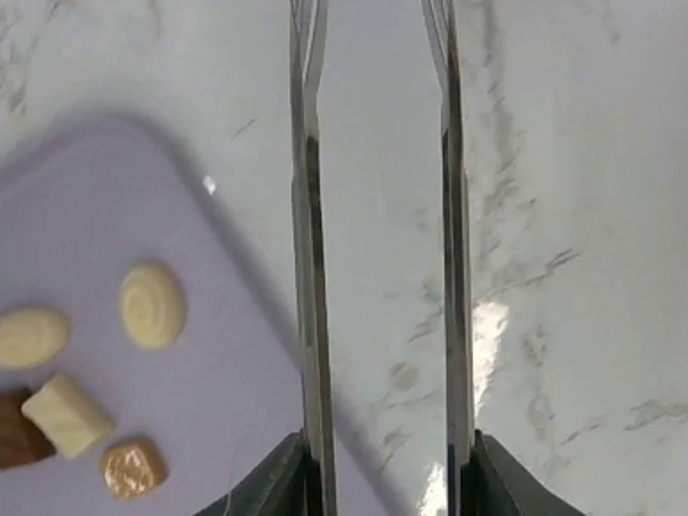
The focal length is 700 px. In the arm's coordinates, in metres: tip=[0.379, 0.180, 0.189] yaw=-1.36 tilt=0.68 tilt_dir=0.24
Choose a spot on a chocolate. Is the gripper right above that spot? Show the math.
Chocolate: pixel (20, 445)
Spot straight below the gripper: (402, 331)
Offset right in the picture: about -0.175 m
Offset up in the picture: about -0.048 m
Picture right, in the arm's axes = (cos(yaw), sin(yaw)) = (cos(-1.36), sin(-1.36)) = (0.209, -0.978)
Picture up, in the arm's axes = (-sin(yaw), cos(yaw)) = (0.978, 0.209)
Move = offset right * picture right + offset up * picture up = -0.175 * (0.209, -0.978) + (-0.048) * (0.978, 0.209) = (-0.084, 0.161) m
Target = tip + move = (0.379, 0.180) + (-0.084, 0.161) = (0.295, 0.341) m
Distance to move = sqrt((-0.084)^2 + 0.161^2) = 0.182 m
Lined up (within 0.02 m)? 0.182 >= 0.02, so no
